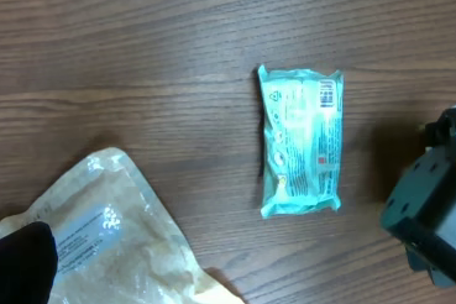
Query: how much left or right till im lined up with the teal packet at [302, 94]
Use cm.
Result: right 3.7 cm
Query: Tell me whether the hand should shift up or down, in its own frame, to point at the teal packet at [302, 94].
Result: down
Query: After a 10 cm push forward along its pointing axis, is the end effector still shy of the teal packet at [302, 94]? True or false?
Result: true
